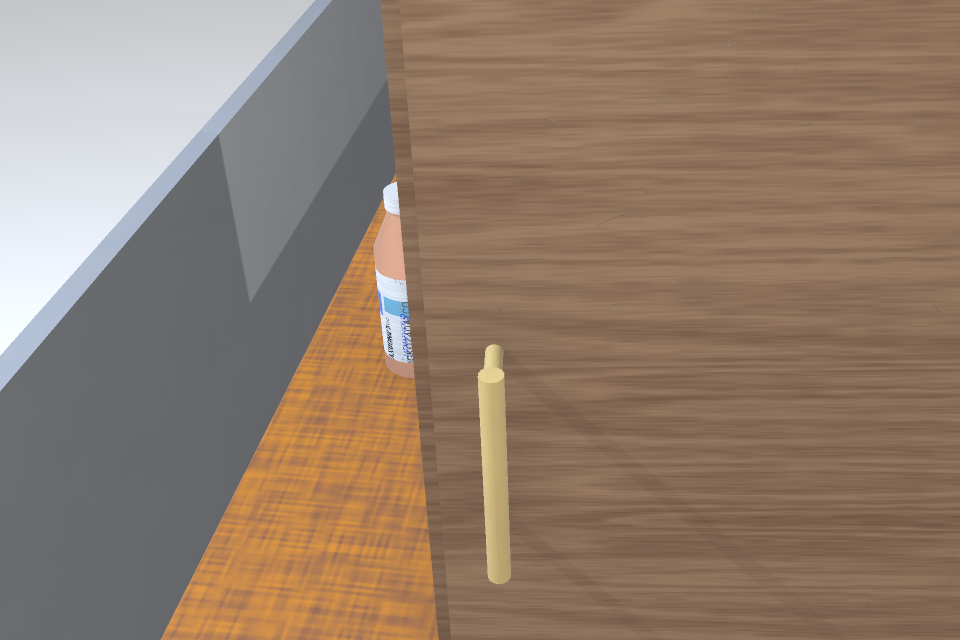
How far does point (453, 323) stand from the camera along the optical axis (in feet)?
1.546

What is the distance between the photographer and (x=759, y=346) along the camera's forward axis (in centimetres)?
47.1

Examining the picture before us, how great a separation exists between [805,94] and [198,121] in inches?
118.60

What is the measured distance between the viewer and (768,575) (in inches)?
21.57

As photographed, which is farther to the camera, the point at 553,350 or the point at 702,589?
the point at 702,589

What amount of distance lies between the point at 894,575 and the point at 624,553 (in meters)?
0.133

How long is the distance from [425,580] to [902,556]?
30.6 centimetres

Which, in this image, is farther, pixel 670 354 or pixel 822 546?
pixel 822 546

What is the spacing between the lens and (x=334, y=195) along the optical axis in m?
1.344

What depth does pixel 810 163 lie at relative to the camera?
422 mm

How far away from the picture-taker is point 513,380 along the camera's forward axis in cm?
48.7

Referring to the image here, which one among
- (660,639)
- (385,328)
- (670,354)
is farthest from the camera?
(385,328)

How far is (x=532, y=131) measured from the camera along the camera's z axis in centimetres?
42.0

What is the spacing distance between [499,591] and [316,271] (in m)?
0.781

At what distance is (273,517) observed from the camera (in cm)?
77.1

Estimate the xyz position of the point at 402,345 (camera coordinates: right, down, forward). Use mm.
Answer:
(-62, 20, 882)

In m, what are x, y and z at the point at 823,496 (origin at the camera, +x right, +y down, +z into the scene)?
(0.161, 0.083, 0.517)

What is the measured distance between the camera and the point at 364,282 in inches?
40.30

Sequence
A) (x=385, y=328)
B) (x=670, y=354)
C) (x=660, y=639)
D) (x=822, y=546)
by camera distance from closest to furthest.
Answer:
(x=670, y=354) → (x=822, y=546) → (x=660, y=639) → (x=385, y=328)

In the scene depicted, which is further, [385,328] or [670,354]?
[385,328]

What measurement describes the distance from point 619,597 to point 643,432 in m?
0.109

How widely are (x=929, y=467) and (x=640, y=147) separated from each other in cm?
21.3

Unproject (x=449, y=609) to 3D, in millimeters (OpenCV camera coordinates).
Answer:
(-16, 150, 573)
